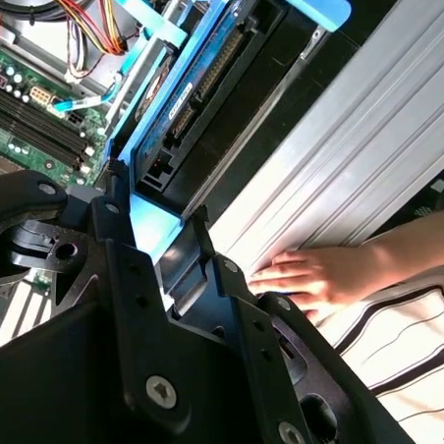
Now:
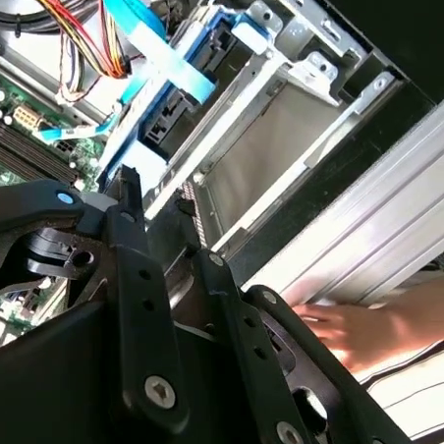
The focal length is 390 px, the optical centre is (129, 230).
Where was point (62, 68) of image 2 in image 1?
[69, 49]
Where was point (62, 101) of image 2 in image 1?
[70, 79]
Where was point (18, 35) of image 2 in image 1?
[32, 24]
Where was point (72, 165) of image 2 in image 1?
[82, 135]
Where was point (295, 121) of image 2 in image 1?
hidden
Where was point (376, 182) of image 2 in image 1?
[349, 133]
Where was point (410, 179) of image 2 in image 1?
[379, 128]
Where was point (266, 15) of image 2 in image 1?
out of view
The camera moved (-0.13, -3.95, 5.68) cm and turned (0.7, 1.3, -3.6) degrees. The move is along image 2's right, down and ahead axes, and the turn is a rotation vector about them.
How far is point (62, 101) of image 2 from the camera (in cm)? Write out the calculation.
Same point in image 1: (70, 79)
Lens distortion: small
With the camera's turn undone = (70, 79) rotated by (-0.7, -1.3, 3.6) degrees = (71, 80)
Parallax in y = 80 - 101 = -21 px
Pixels from centre = 80 - 230 = -150 px
Depth = (focal length * move down - pixels from centre * move ahead) / parallax = (390 * (-3.95) - (-150) * 5.68) / (-21) = (-1540.5 - (-852)) / (-21) = -688.5 / (-21) = 32.8 cm
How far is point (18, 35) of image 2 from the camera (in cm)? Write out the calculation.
Same point in image 1: (32, 24)
Lens distortion: small
With the camera's turn undone = (32, 24) rotated by (-0.7, -1.3, 3.6) degrees = (36, 23)
Parallax in x = 36 - 18 = 18 px
Pixels from centre = 36 - 129 = -93 px
Depth = (focal length * move right - pixels from centre * move ahead) / parallax = (390 * (-0.13) - (-93) * 5.68) / 18 = (-50.7 - (-528.24)) / 18 = 477.54 / 18 = 26.5 cm
